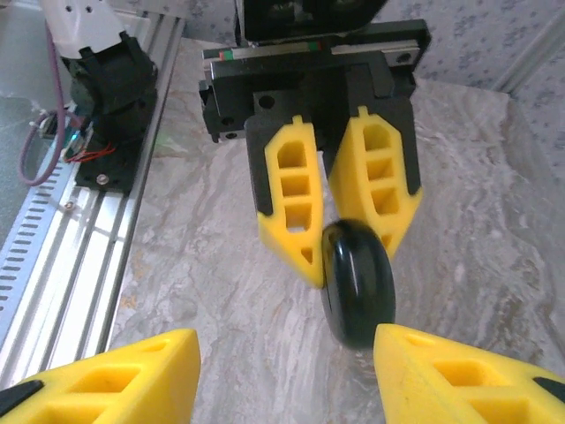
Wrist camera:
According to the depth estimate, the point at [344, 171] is fifteen centimetres from the camera.
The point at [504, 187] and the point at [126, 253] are sixty-two centimetres apart.
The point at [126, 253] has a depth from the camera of forty-two centimetres.
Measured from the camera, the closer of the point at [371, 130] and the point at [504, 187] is the point at [371, 130].
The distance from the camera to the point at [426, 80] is seventy-two centimetres.
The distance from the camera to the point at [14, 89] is fifty centimetres.
